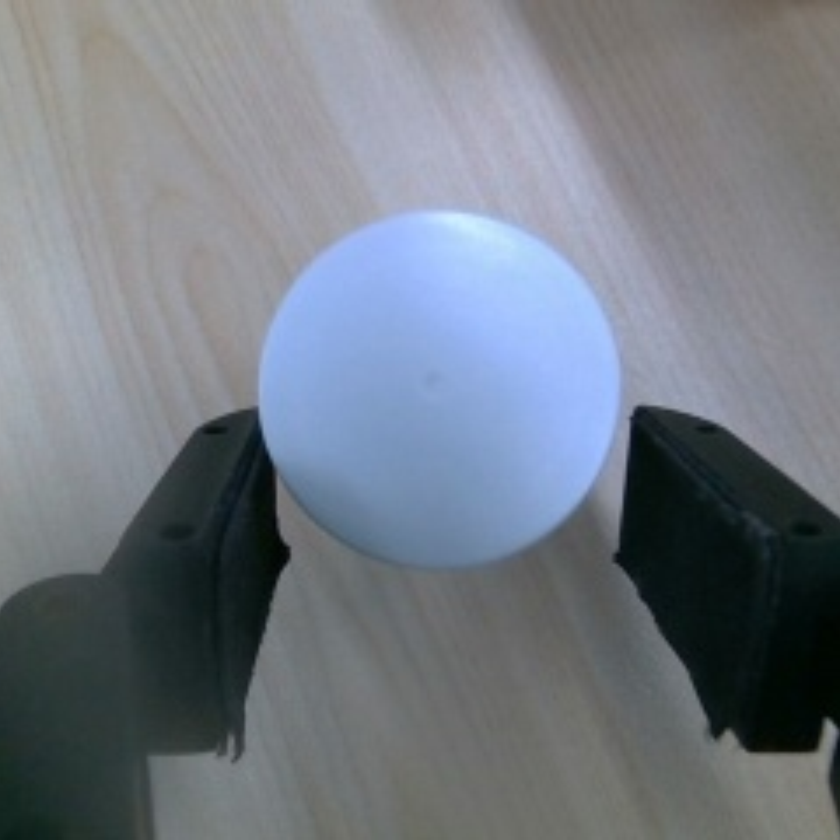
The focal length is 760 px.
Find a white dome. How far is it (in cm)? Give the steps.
Location: (439, 390)
Edge pixels: (260, 388), (621, 388)
Span in the image = 621 - 260 = 361 px
Physical span ≈ 4.0 cm
Distance from the camera = focal length · physical span / span in the image = 760 · 4.0 / 361 = 8.4 cm
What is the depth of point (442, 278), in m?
0.085
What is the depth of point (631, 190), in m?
0.137
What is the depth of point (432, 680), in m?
0.137
